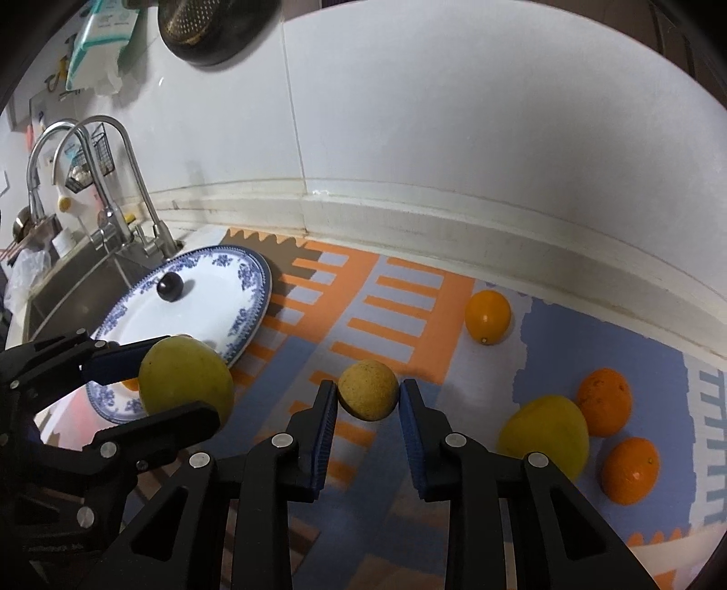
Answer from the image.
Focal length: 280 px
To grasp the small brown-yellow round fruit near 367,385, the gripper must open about 0.025 metres.
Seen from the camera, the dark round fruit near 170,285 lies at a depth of 0.228 metres.
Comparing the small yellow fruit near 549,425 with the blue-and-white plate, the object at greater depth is the blue-and-white plate.
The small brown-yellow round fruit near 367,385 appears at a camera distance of 0.111 metres.
